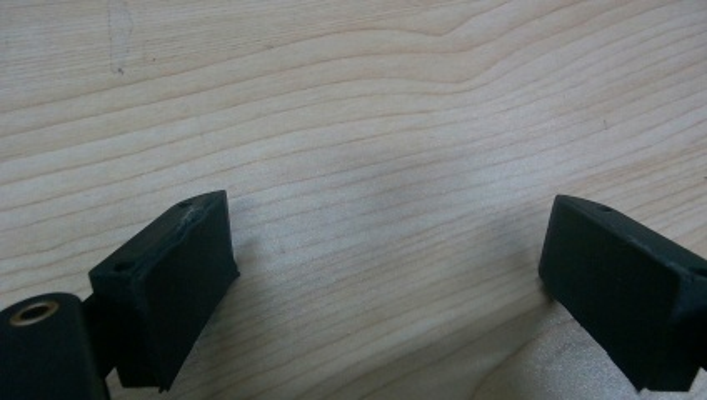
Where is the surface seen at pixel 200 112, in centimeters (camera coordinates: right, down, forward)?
(-5.2, -3.0, 12.4)

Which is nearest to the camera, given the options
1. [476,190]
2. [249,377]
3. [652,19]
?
[249,377]

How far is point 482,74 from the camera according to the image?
0.132m

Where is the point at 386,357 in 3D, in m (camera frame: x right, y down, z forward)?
(0.008, 0.039, 0.090)

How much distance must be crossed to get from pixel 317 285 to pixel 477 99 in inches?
3.32

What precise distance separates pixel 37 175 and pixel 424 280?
0.403 ft

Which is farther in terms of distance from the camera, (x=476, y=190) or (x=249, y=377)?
(x=476, y=190)

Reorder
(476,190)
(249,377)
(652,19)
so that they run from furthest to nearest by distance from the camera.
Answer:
(652,19) → (476,190) → (249,377)

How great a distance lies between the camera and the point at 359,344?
0.092 metres

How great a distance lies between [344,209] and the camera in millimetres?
108

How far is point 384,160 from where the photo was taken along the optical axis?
116 millimetres

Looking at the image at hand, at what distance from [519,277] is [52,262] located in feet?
0.427

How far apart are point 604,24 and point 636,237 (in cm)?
12.3

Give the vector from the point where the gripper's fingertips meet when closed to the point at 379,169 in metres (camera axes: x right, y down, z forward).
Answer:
(-0.002, -0.017, 0.001)

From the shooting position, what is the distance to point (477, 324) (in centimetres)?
9.4

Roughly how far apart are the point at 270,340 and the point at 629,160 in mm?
123

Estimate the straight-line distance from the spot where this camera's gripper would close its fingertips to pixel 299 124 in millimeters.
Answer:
44

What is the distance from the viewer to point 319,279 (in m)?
0.099

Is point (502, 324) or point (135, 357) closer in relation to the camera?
point (135, 357)

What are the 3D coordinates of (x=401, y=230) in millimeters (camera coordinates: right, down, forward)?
(14, 9, 105)

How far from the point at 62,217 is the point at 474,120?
13.2 cm

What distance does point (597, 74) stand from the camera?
13.2 centimetres

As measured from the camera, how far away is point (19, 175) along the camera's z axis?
0.113 metres

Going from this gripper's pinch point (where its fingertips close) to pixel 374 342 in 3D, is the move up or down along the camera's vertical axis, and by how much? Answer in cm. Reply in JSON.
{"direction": "down", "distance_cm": 2.9}

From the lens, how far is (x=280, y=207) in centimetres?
10.8

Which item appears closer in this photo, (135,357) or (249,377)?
(135,357)

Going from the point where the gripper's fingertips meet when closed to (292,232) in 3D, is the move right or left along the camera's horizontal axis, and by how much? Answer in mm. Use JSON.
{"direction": "left", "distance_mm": 27}
